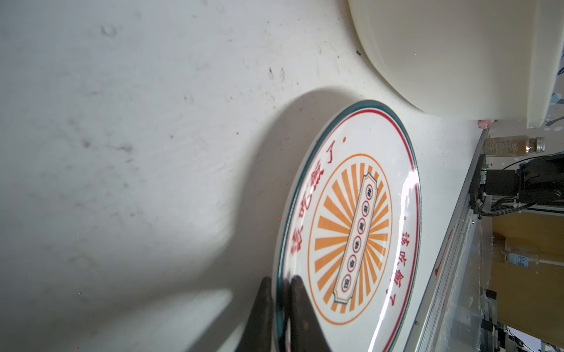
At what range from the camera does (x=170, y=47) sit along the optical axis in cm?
6.5

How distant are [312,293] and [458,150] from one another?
41.8cm

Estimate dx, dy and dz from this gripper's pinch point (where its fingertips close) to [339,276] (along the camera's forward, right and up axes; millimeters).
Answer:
(36, 39, -13)

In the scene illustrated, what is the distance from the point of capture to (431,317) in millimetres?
290

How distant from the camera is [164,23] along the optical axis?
6.4 cm

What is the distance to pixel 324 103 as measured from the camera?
0.12m

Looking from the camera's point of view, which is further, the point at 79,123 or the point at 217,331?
the point at 217,331

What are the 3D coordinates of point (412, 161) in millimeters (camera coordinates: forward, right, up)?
(182, 121, 9)

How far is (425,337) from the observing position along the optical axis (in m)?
0.28

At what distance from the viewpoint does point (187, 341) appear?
0.08m

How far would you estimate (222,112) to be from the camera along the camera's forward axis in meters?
0.08

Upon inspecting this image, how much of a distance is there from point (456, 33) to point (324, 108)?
7.2 cm

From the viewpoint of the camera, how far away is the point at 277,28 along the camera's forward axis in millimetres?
92

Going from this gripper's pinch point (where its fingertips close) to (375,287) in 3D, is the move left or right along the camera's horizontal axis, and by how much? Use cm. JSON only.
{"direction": "right", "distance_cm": 7.9}

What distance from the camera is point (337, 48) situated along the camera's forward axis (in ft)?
0.41

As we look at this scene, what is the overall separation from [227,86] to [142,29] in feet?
0.10

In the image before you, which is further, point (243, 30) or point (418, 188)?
point (418, 188)

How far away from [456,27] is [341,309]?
0.537 feet

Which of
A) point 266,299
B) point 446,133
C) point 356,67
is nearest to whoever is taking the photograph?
point 266,299

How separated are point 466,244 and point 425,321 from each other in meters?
0.27

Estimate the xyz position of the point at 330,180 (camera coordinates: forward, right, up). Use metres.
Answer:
(0.118, 0.030, -0.005)

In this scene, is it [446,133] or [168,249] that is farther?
[446,133]

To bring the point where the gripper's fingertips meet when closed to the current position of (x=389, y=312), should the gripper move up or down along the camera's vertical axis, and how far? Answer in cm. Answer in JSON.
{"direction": "down", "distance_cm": 6.6}

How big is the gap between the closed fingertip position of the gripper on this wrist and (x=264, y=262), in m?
0.01

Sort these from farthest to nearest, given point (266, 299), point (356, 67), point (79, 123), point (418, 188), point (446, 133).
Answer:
point (446, 133)
point (418, 188)
point (356, 67)
point (266, 299)
point (79, 123)

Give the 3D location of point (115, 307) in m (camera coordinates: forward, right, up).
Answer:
(0.060, -0.050, -0.039)

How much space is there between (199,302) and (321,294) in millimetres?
73
